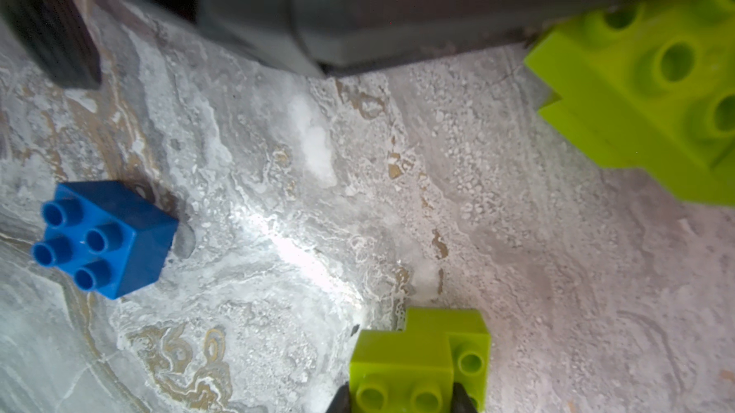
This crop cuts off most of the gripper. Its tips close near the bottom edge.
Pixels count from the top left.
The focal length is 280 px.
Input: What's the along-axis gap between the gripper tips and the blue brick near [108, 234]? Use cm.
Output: 2.6 centimetres
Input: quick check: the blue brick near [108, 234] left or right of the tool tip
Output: left
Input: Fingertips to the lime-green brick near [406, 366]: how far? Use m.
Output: 0.019 metres
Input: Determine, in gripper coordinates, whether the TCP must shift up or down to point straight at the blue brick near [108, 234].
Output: up
